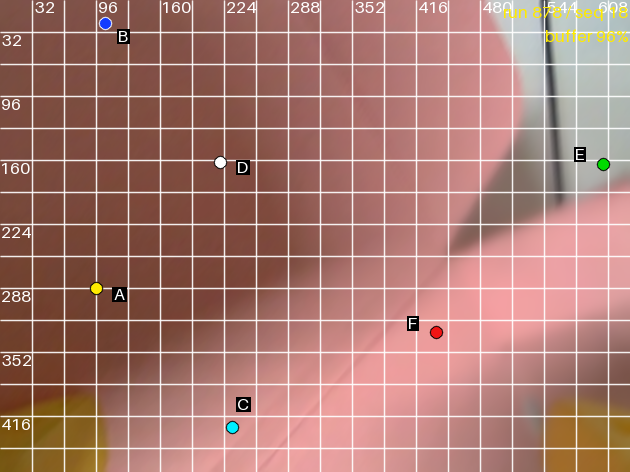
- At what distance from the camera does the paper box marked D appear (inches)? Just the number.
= 4.4
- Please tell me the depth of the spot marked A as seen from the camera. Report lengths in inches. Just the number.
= 3.9
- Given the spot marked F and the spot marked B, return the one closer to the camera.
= spot marked B
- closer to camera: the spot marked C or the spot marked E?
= spot marked C
